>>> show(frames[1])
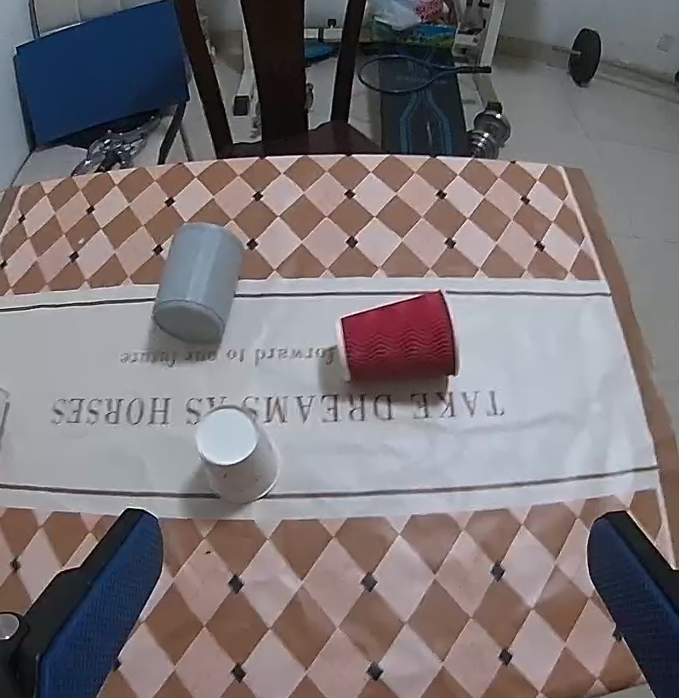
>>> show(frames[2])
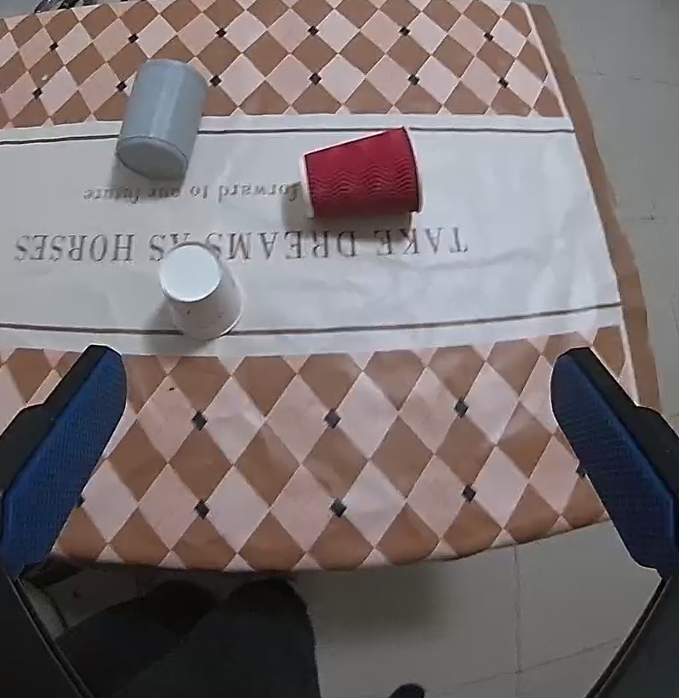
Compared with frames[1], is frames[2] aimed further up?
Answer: no
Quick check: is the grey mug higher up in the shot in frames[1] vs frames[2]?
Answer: no
